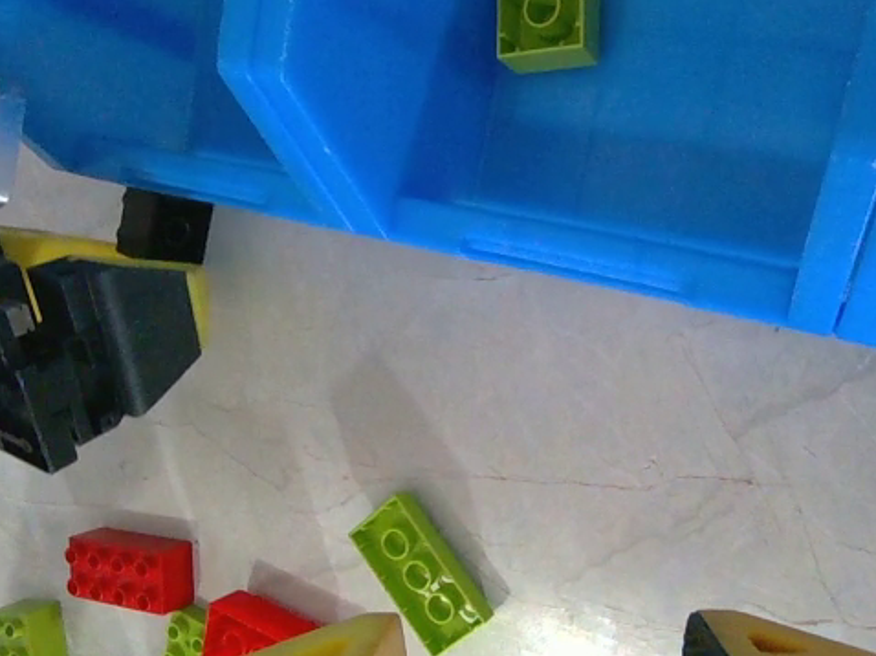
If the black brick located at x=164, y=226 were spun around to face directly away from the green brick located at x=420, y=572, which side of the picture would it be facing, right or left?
Left

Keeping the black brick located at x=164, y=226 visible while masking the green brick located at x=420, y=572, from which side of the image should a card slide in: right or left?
Right

